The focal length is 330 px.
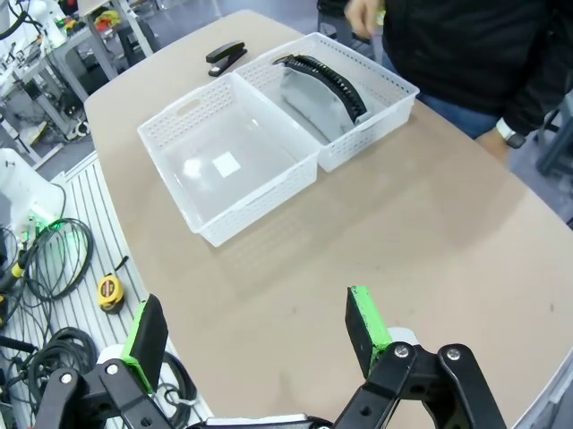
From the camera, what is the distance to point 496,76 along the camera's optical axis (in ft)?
1.392

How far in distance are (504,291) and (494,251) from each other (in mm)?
60

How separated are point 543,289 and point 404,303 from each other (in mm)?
203

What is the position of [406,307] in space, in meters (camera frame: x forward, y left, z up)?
(0.395, -0.161, -0.108)

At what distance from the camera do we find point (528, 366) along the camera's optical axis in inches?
11.36

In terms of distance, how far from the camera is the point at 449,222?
43.2 centimetres

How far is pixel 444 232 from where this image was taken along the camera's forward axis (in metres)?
0.429

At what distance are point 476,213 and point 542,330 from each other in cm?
19.6

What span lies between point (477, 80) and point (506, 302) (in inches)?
14.44

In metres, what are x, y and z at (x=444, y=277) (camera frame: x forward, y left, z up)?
(0.398, -0.219, -0.072)

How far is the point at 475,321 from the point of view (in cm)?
35.1

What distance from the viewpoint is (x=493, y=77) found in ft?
1.407

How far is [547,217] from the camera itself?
0.371 m

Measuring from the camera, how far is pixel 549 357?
28.1cm

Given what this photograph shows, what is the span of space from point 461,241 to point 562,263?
0.164 m

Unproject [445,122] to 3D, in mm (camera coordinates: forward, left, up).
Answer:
(521, -296, 183)

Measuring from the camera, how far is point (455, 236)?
16.55 inches

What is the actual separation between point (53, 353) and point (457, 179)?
3.020 ft
